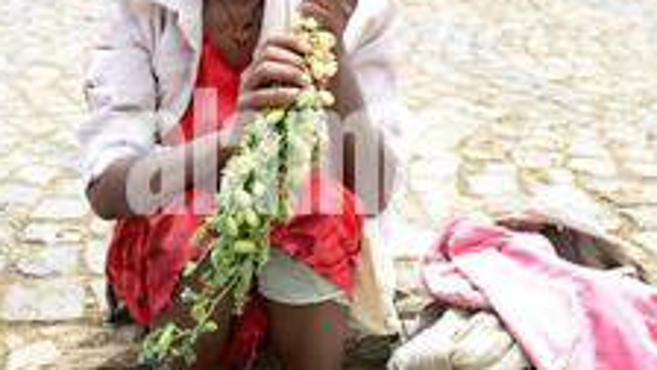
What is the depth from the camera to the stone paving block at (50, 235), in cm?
329.1
